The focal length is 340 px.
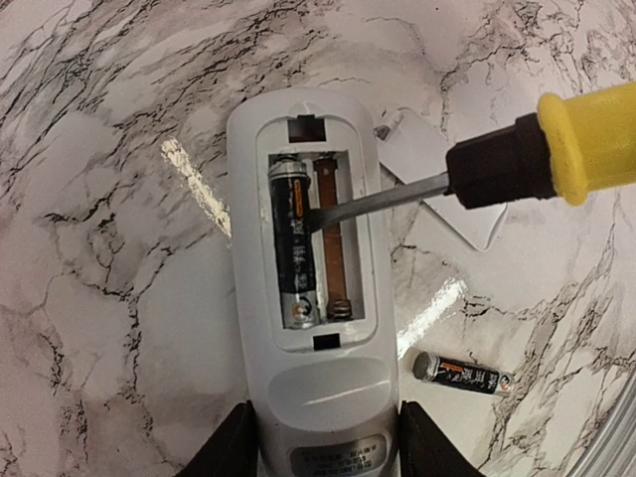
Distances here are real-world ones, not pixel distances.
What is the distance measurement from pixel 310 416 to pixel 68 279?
88mm

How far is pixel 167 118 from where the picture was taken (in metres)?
0.10

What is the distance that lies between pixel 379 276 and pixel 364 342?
0.02 m

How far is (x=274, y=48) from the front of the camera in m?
0.11

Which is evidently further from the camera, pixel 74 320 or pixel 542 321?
pixel 542 321

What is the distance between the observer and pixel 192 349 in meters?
0.10

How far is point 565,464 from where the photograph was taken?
120 mm

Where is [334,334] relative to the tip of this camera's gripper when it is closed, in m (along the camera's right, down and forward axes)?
(0.002, -0.030, -0.009)

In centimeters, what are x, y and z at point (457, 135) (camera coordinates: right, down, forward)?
(5.3, -4.3, 12.1)

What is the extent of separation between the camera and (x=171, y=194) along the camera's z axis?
0.10 meters

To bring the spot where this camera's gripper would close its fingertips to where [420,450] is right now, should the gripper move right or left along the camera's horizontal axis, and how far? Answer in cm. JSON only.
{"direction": "right", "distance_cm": 2.2}

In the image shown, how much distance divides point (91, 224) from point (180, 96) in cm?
5.2

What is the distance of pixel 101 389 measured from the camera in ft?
0.28

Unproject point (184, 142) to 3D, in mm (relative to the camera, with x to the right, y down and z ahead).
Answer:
(-46, -34, 100)

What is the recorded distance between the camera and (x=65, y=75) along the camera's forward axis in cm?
9.2

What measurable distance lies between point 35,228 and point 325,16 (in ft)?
0.45

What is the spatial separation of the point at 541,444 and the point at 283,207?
0.16m

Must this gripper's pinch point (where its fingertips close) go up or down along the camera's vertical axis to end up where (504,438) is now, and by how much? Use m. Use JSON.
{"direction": "down", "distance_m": 0.030}

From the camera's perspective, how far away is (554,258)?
126 millimetres

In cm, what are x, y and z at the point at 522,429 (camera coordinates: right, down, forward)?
(8.8, 8.1, 11.5)

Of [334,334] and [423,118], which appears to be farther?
[423,118]

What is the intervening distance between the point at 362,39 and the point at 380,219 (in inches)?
3.14

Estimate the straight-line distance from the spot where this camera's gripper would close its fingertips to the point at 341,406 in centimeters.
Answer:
1.7

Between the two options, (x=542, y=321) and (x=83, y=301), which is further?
(x=542, y=321)

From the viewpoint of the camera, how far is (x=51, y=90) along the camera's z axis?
0.298 ft
